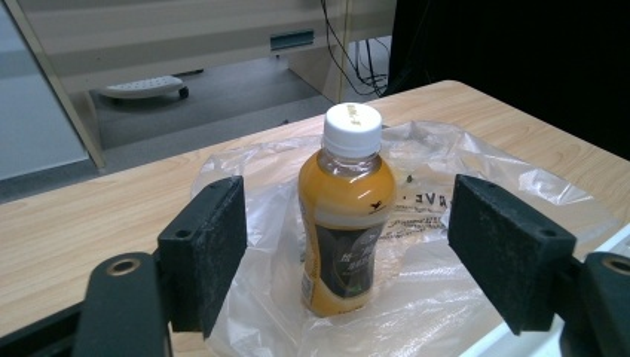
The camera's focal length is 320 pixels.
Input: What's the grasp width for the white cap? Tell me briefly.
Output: 0.03 meters or so.
